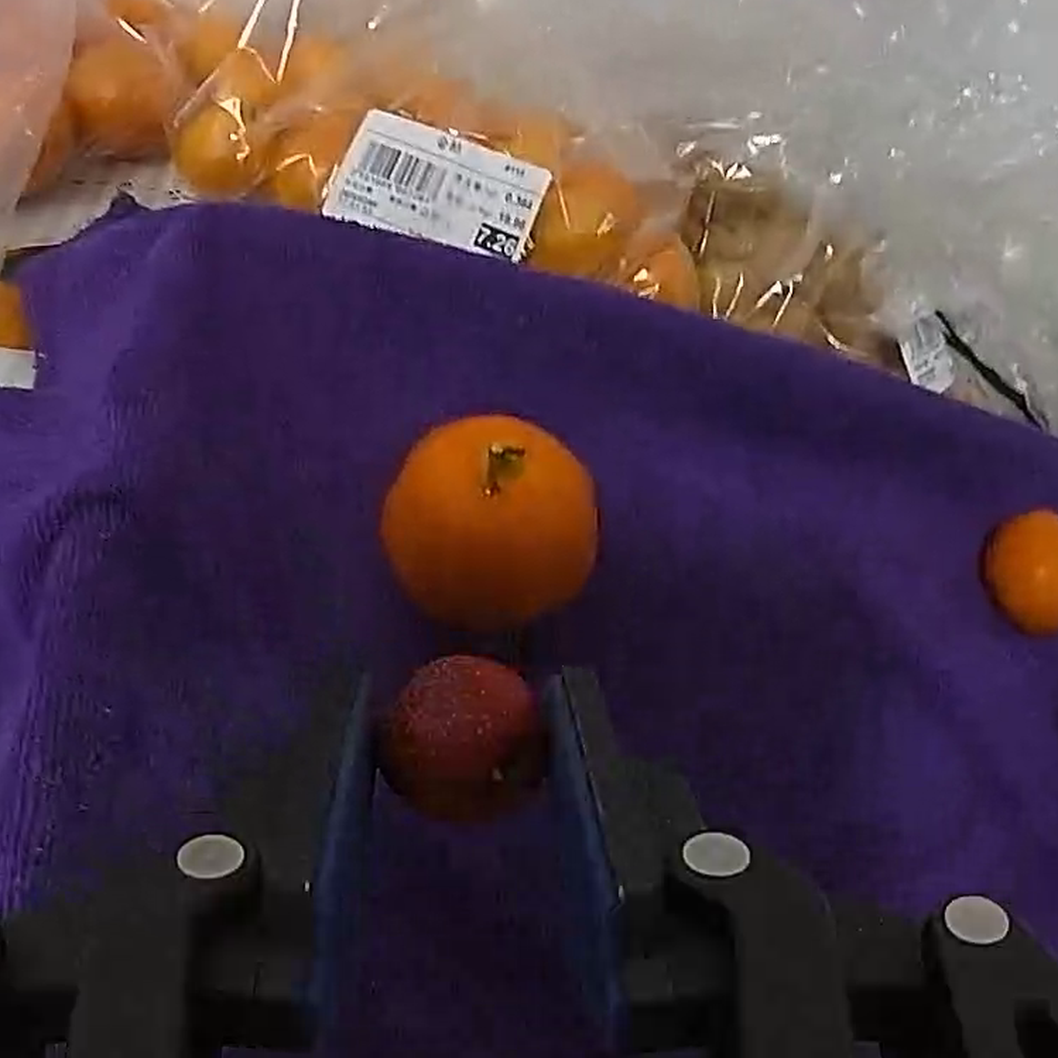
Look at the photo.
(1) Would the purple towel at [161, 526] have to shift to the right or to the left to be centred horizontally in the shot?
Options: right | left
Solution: right
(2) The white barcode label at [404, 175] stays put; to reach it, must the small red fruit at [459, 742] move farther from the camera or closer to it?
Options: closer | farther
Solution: farther
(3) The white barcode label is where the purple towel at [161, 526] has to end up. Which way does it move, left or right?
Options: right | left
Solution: right
